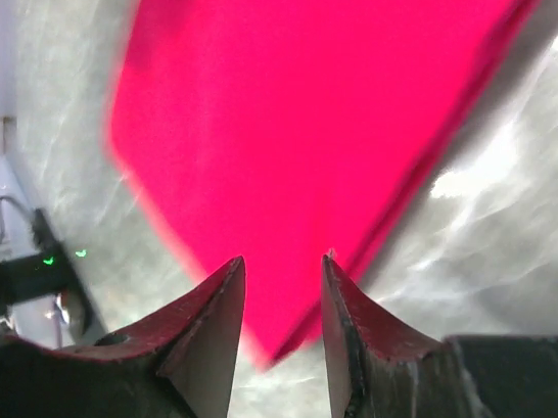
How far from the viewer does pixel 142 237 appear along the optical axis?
38.4 cm

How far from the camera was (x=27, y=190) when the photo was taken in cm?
69.4

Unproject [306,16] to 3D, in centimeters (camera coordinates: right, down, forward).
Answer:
(1.2, -8.4, 17.7)

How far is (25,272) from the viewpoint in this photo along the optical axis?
1.733 ft

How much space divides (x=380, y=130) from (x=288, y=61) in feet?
0.195

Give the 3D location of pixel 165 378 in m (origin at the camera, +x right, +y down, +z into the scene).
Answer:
(-0.018, 0.027, 0.063)

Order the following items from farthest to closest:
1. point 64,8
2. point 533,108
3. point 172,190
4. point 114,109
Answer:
point 64,8, point 114,109, point 172,190, point 533,108

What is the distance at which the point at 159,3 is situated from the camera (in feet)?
0.809

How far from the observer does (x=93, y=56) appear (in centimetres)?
39.2

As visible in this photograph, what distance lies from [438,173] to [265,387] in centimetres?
19.8

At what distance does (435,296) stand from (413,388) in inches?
5.55

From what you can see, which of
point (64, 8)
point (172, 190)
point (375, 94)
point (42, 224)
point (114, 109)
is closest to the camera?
point (375, 94)

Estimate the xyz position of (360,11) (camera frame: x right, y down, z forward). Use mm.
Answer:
(32, -78, 158)

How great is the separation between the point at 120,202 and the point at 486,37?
36.5 centimetres

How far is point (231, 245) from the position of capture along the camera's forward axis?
25.0cm

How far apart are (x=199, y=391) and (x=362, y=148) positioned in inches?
4.68

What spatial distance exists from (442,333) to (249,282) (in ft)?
0.371

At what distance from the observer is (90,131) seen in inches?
17.06

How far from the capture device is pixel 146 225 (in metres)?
0.373

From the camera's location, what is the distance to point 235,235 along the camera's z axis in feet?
0.805

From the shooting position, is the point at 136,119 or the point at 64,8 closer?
the point at 136,119

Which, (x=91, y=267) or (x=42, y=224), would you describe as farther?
(x=42, y=224)

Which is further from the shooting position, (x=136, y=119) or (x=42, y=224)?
(x=42, y=224)
